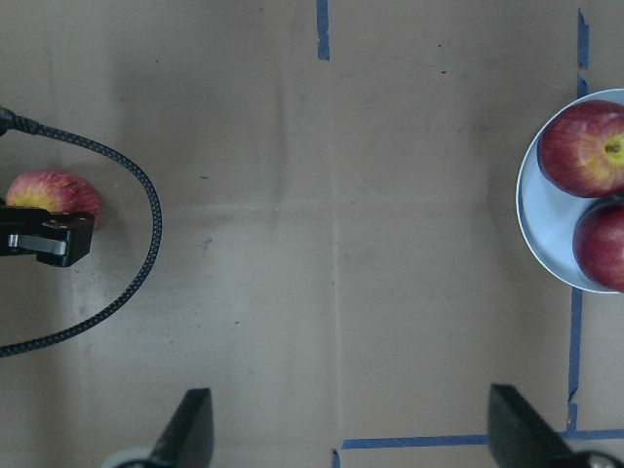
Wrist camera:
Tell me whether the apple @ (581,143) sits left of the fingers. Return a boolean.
false
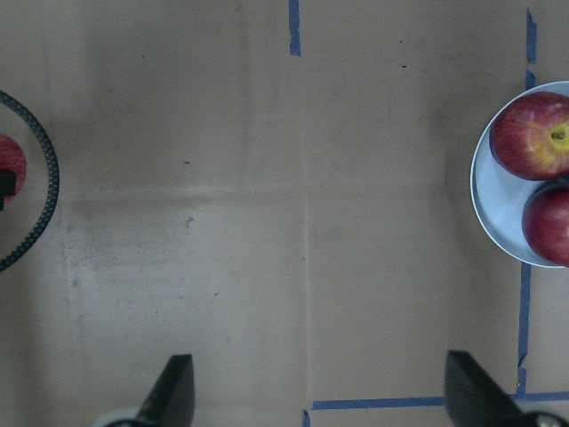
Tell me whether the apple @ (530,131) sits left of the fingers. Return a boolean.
false
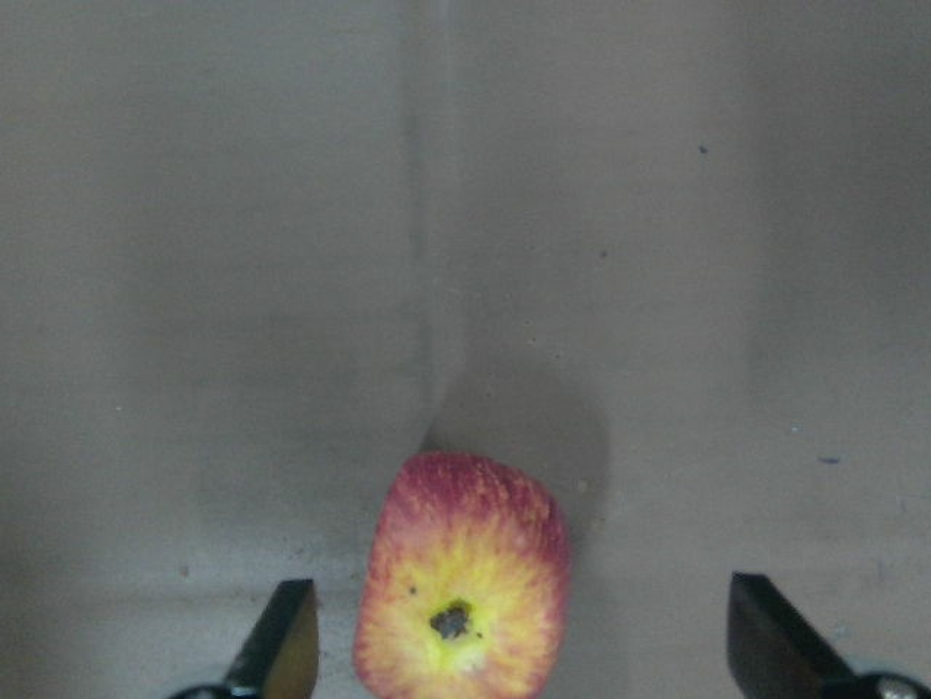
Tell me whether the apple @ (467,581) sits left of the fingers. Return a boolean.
true
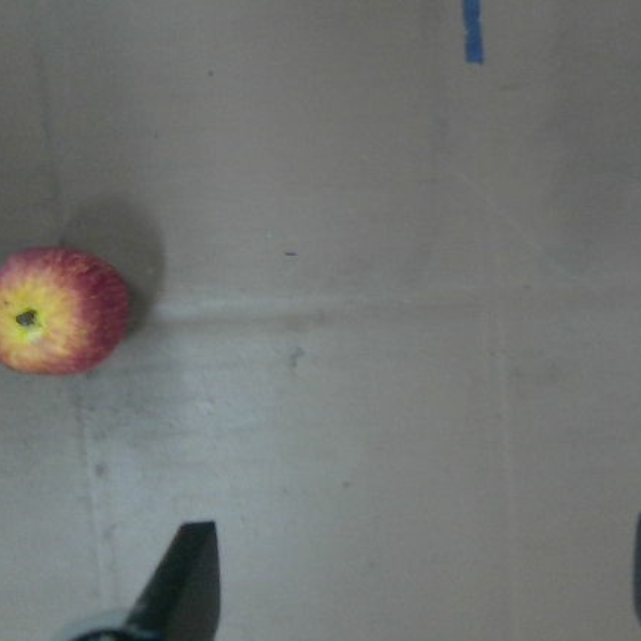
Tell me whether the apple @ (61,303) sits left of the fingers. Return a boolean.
true
